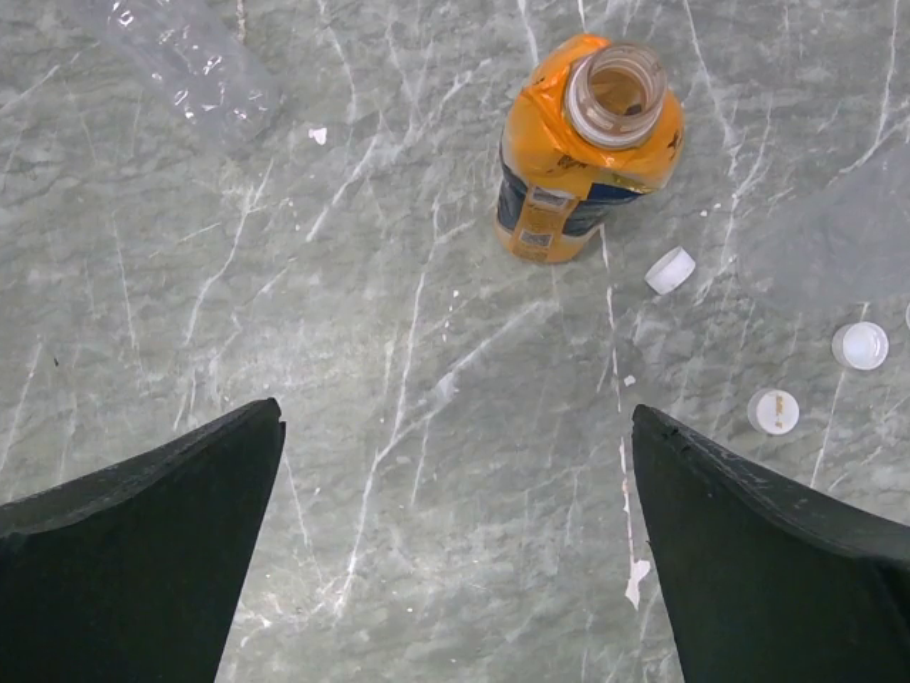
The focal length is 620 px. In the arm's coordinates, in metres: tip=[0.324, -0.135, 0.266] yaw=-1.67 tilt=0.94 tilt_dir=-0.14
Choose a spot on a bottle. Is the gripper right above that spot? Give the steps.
Bottle: at (592, 135)
Spot straight below the gripper: (446, 392)
Offset right in the image ≈ 0.045 m
Offset up in the image ≈ 0.091 m
Image right, in the arm's axes = (cos(yaw), sin(yaw)) = (cos(-1.67), sin(-1.67)) = (-0.099, -0.995)
Image up, in the arm's axes = (-sin(yaw), cos(yaw)) = (0.995, -0.099)
Move = offset right × image right + offset up × image up = 0.045 × (-0.099, -0.995) + 0.091 × (0.995, -0.099) = (0.086, -0.054) m
New position = tip + move = (0.324, -0.135) + (0.086, -0.054) = (0.410, -0.189) m
Distance to move = √(0.086² + (-0.054)²) = 0.102 m
Lined up (within 0.02 m)? 0.102 ≥ 0.02, so no
